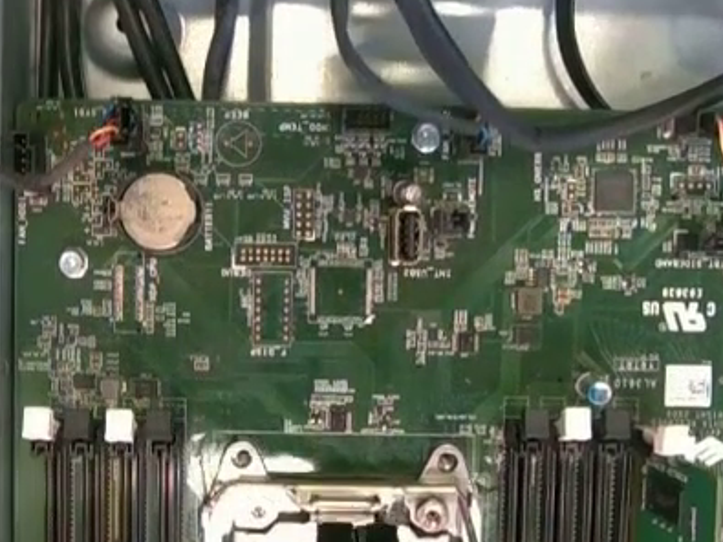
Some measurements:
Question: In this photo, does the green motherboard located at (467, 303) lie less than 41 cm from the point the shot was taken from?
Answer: yes

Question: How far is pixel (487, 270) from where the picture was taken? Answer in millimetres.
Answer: 200 mm, roughly.

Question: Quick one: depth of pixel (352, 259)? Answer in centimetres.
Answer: It's 19.7 cm away.

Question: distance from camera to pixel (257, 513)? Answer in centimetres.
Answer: It's about 19.0 cm away.

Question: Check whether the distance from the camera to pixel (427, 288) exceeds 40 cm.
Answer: no

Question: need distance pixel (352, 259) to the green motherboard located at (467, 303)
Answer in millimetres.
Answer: approx 33 mm

